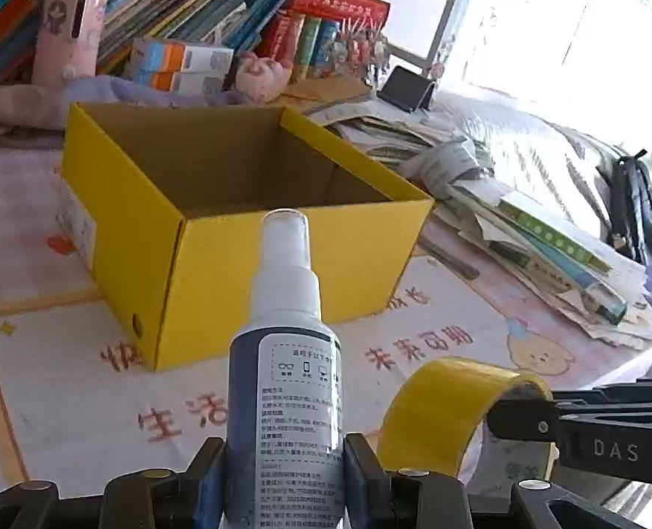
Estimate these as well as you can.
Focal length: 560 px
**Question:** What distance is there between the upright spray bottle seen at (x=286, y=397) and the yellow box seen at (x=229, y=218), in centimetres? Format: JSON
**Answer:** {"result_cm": 20.8}

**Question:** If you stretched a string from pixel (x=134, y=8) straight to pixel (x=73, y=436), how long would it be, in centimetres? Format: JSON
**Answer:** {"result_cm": 64.8}

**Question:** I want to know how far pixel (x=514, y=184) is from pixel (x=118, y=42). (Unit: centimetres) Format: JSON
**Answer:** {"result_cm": 103.9}

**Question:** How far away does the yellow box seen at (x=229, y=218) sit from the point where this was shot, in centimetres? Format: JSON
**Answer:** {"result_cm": 32.3}

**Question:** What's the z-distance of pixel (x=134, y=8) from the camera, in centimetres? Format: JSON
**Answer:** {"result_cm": 71.3}

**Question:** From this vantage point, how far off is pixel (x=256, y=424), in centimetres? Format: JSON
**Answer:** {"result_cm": 12.5}

